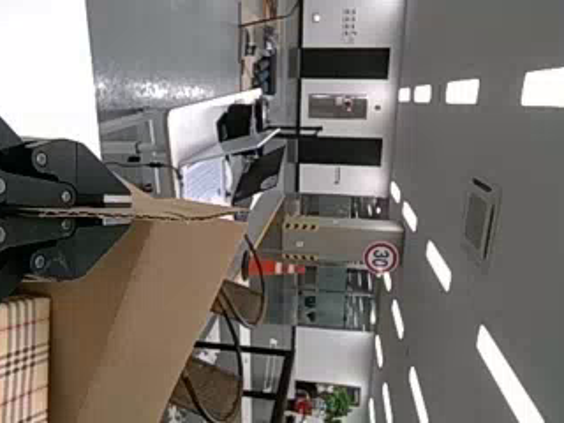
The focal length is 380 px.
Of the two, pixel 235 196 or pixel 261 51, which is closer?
pixel 235 196

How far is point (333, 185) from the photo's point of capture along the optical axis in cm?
1071.9

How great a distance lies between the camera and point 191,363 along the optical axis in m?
1.815

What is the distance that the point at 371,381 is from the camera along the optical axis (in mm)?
11703

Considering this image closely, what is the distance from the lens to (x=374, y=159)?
1025.9cm

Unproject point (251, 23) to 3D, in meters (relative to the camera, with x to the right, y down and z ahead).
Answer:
(-0.350, -2.132, 4.298)

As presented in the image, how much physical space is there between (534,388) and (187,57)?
12.067 feet

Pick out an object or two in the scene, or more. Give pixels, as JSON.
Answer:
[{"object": "plaid box", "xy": [2, 362]}]

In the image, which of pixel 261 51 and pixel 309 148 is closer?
pixel 261 51

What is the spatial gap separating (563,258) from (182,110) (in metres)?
2.729

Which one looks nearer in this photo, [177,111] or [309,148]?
[177,111]

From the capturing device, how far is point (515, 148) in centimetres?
331.7

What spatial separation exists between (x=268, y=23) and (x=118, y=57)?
12.386ft

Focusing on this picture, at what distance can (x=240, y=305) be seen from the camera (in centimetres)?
223.2

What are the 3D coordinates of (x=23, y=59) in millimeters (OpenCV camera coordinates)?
(-281, -166, 412)

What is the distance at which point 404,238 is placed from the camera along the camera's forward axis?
25.581 ft

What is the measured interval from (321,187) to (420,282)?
4.952m

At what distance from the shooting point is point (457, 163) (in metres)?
4.805
